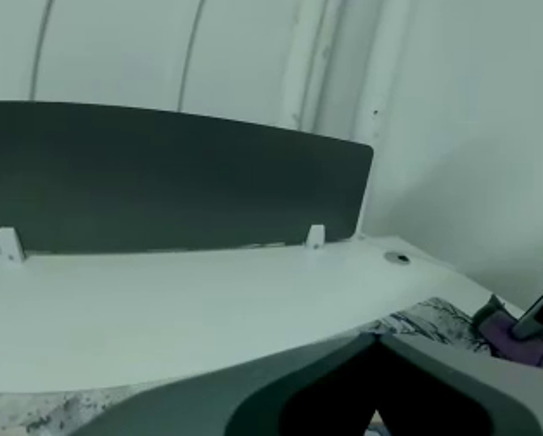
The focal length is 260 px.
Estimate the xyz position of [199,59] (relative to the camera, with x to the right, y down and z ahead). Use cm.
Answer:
(-16.4, -31.4, 50.9)

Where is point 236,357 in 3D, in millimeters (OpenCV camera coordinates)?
(-50, 164, 307)

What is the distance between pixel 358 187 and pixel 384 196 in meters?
0.24

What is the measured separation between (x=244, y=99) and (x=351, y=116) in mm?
279

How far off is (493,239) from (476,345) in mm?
330

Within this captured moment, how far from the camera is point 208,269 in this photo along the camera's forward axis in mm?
488

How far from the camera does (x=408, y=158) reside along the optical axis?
0.68 m

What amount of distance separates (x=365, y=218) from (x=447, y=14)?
0.71 meters

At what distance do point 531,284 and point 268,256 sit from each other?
0.62 meters

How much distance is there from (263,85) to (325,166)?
0.772 feet

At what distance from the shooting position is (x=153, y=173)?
449 millimetres

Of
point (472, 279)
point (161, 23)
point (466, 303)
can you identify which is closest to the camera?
point (466, 303)

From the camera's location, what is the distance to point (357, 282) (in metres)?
0.48

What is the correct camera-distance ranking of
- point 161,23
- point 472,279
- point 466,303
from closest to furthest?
point 466,303 → point 161,23 → point 472,279

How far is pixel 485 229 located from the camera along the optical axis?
495mm

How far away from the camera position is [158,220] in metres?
0.48

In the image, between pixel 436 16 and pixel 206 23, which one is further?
pixel 436 16

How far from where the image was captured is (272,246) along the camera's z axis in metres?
0.59

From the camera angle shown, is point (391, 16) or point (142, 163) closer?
point (142, 163)

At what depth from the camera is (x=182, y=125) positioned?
43.1cm

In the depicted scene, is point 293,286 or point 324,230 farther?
point 324,230

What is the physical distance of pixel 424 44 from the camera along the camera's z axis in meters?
0.59

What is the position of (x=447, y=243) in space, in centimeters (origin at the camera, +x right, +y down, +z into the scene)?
(46.7, 7.3, 59.2)
